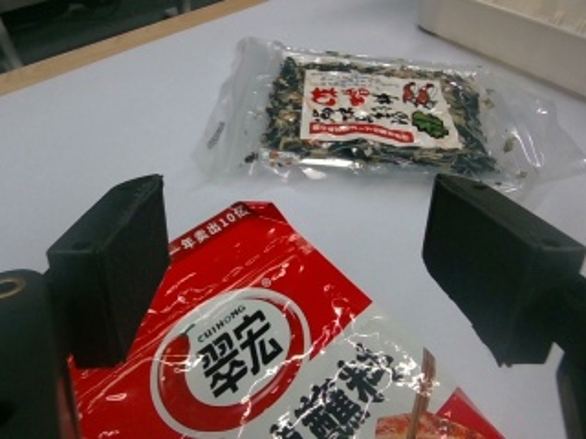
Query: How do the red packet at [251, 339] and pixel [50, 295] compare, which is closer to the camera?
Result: pixel [50, 295]
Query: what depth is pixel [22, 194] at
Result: ~26.1 cm
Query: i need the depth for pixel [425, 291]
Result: ~23.6 cm
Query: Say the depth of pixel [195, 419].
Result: ~17.8 cm
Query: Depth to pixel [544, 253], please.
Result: ~7.4 cm
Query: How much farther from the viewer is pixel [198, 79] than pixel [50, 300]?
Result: ~30.0 cm
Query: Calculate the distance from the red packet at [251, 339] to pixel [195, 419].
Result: ~4.7 cm
